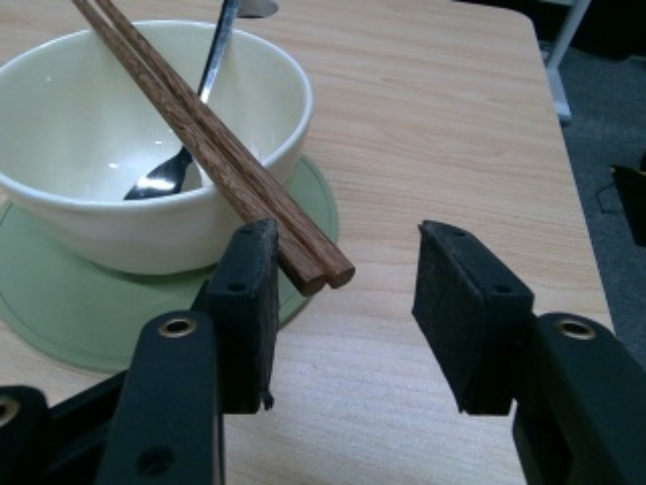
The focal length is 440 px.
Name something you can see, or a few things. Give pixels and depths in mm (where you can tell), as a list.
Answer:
- spoon (184, 156)
- bowl (128, 130): 209 mm
- green mat (85, 312): 172 mm

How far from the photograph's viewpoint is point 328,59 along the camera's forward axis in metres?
0.329

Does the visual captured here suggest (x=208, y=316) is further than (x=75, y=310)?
No

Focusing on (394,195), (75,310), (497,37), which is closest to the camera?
(75,310)

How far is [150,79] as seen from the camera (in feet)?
0.543

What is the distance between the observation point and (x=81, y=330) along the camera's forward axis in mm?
167

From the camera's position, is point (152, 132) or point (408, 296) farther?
point (152, 132)

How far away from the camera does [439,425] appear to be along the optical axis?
159 mm

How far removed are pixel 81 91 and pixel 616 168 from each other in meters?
1.467

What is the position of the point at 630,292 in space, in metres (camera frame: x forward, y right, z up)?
(1.020, 0.707, -0.114)

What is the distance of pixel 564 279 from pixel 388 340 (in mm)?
93

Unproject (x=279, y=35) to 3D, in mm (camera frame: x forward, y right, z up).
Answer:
(350, -35, 166)

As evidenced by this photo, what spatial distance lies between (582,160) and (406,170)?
1318mm

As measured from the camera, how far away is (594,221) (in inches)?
45.69

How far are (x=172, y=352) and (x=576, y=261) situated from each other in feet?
0.689

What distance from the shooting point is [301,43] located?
0.344m

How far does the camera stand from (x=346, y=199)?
0.759ft

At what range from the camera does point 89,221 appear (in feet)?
0.417
